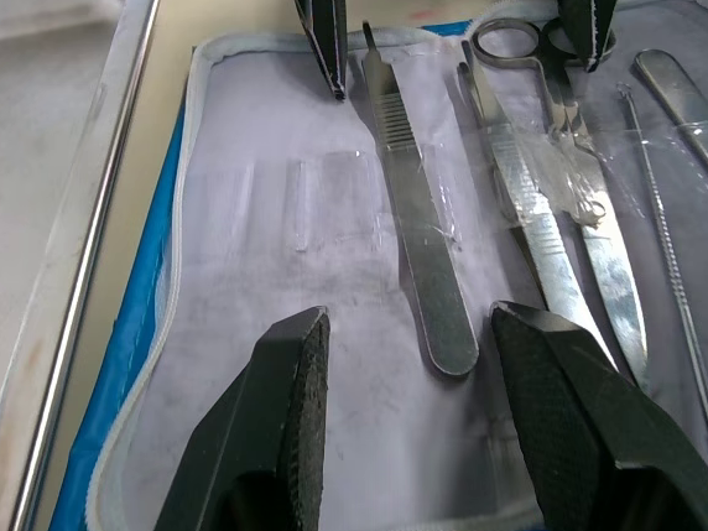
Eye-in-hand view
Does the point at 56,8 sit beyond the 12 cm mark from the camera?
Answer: yep
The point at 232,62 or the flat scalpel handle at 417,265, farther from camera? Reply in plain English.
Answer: My answer is the point at 232,62.
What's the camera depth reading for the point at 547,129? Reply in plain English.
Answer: 12.5 cm.
